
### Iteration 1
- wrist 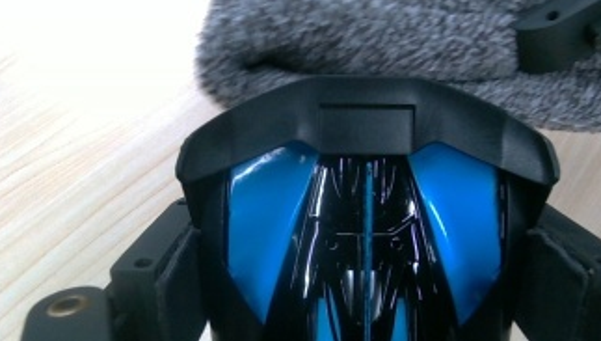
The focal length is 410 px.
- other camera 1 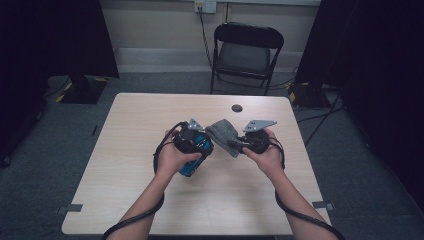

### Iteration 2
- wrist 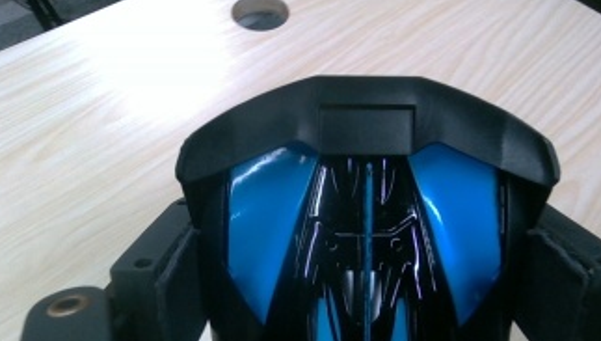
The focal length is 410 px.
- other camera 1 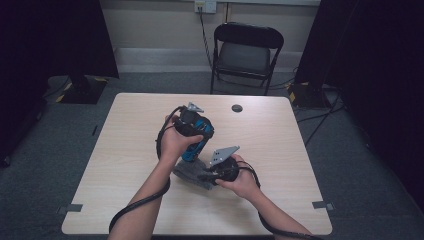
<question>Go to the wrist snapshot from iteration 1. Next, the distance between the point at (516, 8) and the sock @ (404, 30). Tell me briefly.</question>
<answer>The distance is about 32 millimeters.</answer>
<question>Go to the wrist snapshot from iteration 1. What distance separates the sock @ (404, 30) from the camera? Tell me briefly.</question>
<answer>Roughly 119 millimeters.</answer>
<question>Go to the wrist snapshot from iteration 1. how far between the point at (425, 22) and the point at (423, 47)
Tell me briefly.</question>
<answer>That's roughly 7 millimeters.</answer>
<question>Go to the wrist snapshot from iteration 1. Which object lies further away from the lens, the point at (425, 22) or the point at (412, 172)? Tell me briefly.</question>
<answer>The point at (425, 22) is deeper.</answer>
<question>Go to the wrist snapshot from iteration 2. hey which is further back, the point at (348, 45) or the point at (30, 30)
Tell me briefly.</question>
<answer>The point at (30, 30) is the more distant one.</answer>
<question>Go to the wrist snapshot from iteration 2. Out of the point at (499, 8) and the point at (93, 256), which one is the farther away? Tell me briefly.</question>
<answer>That's the point at (499, 8).</answer>
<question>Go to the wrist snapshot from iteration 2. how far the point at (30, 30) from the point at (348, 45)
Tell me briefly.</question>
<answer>~1266 millimeters</answer>
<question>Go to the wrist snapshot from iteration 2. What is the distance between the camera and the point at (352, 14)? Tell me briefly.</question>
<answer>Around 357 millimeters.</answer>
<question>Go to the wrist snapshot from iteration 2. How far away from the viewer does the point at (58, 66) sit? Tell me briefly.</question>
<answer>311 millimeters, roughly.</answer>
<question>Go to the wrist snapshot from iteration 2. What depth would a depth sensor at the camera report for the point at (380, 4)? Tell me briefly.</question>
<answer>Estimated at 366 millimeters.</answer>
